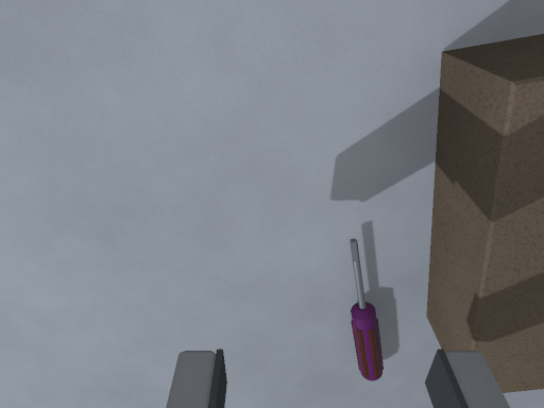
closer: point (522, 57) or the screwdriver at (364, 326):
point (522, 57)
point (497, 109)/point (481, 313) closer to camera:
point (497, 109)
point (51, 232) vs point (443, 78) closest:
point (443, 78)
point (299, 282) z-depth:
177mm
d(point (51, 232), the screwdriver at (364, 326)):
146mm
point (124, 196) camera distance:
153mm
